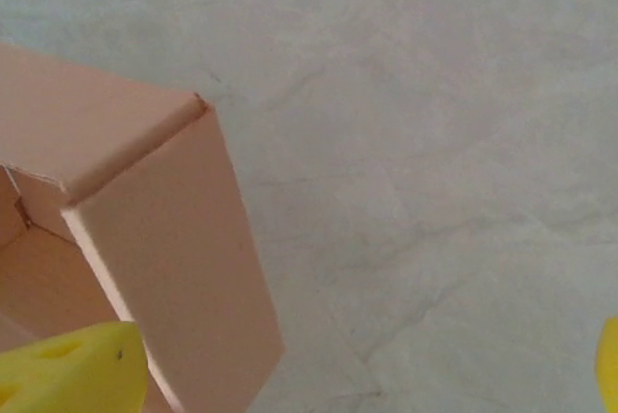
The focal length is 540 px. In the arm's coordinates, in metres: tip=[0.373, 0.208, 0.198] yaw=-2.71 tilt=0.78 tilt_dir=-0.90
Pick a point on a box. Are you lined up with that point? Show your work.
Box: pixel (110, 217)
Spot straight below the gripper: (453, 323)
Error right in the image ≈ -0.053 m
Error up in the image ≈ 0.024 m
Image right, in the arm's axes = (cos(yaw), sin(yaw)) = (cos(-2.71), sin(-2.71)) = (-0.908, -0.418)
Image up, in the arm's axes = (-sin(yaw), cos(yaw)) = (0.418, -0.908)
Move = error right * image right + error up * image up = -0.053 * (-0.908, -0.418) + 0.024 * (0.418, -0.908) = (0.058, 0.000) m
New position = tip + move = (0.373, 0.208) + (0.058, 0.000) = (0.431, 0.208) m
Length of the move = sqrt(0.058^2 + 0.000^2) = 0.058 m
Lined up (within 0.02 m)? 0.058 >= 0.02, so no
